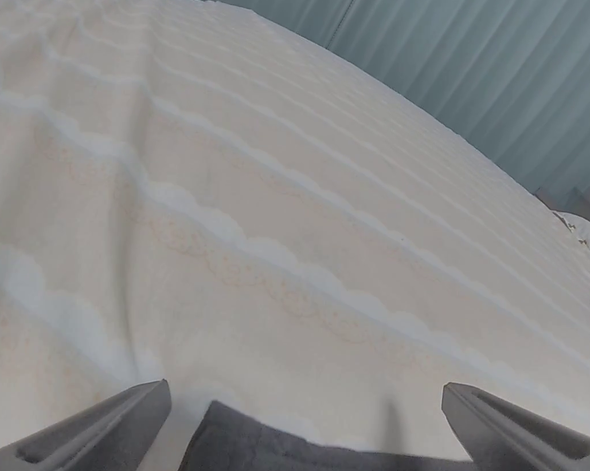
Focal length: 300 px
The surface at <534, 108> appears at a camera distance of 111 cm.
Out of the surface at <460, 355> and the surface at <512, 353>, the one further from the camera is the surface at <512, 353>.
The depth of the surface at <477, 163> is 69 cm.
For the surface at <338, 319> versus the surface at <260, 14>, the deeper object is the surface at <260, 14>.
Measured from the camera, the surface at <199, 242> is 13 cm away.
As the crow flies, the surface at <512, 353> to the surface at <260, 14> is 158 cm.
